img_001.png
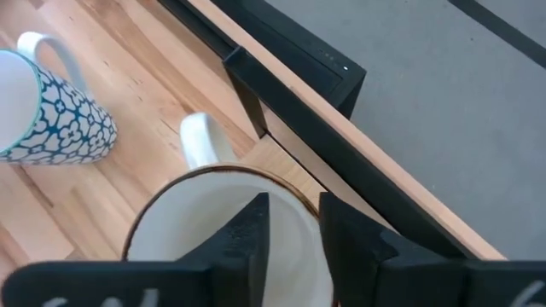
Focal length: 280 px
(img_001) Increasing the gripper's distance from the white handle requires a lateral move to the right.
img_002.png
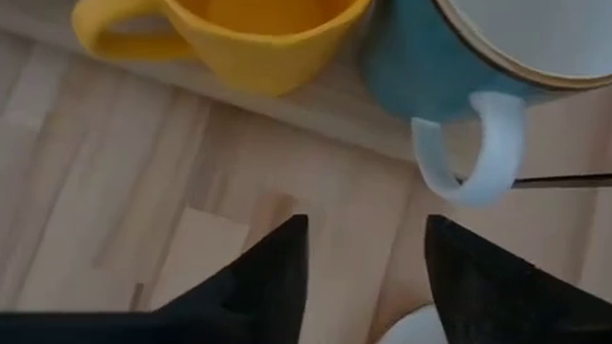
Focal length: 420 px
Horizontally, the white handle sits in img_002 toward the right.
